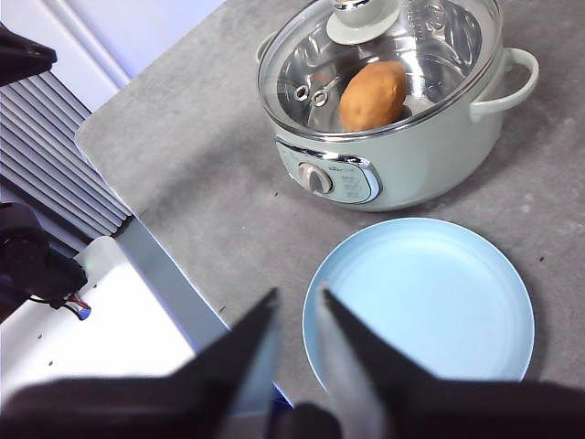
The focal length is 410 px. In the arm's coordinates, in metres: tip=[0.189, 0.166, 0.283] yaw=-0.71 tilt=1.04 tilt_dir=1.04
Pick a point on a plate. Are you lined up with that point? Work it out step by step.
Plate: pixel (427, 283)
Going straight down, the gripper lands at: (390, 438)
Gap right in the image ≈ 0.053 m
Gap up in the image ≈ 0.129 m
Image right, in the arm's axes = (cos(yaw), sin(yaw)) = (cos(-0.71), sin(-0.71)) = (0.758, -0.652)
Image up, in the arm's axes = (-sin(yaw), cos(yaw)) = (0.652, 0.758)
Move = gap right × image right + gap up × image up = 0.053 × (0.758, -0.652) + 0.129 × (0.652, 0.758) = (0.124, 0.063) m
Target = tip + move = (0.189, 0.166) + (0.124, 0.063) = (0.313, 0.229) m
Length of the move = √(0.124² + 0.063²) = 0.139 m
Lined up (within 0.02 m)? 0.139 ≥ 0.02, so no
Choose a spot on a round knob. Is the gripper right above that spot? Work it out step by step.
Round knob: pixel (315, 180)
Going straight down, the gripper lands at: (390, 438)
Gap right in the image ≈ -0.036 m
Gap up in the image ≈ 0.215 m
Image right, in the arm's axes = (cos(yaw), sin(yaw)) = (cos(-0.71), sin(-0.71)) = (0.758, -0.652)
Image up, in the arm's axes = (-sin(yaw), cos(yaw)) = (0.652, 0.758)
Move = gap right × image right + gap up × image up = -0.036 × (0.758, -0.652) + 0.215 × (0.652, 0.758) = (0.113, 0.186) m
Target = tip + move = (0.189, 0.166) + (0.113, 0.186) = (0.302, 0.352) m
Length of the move = √(0.113² + 0.186²) = 0.218 m
Lined up (within 0.02 m)? 0.218 ≥ 0.02, so no
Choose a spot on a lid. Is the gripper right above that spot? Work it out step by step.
Lid: pixel (443, 40)
Going straight down, the gripper lands at: (390, 438)
Gap right in the image ≈ 0.114 m
Gap up in the image ≈ 0.370 m
Image right, in the arm's axes = (cos(yaw), sin(yaw)) = (cos(-0.71), sin(-0.71)) = (0.758, -0.652)
Image up, in the arm's axes = (-sin(yaw), cos(yaw)) = (0.652, 0.758)
Move = gap right × image right + gap up × image up = 0.114 × (0.758, -0.652) + 0.370 × (0.652, 0.758) = (0.328, 0.206) m
Target = tip + move = (0.189, 0.166) + (0.328, 0.206) = (0.517, 0.372) m
Length of the move = √(0.328² + 0.206²) = 0.387 m
Lined up (within 0.02 m)? 0.387 ≥ 0.02, so no
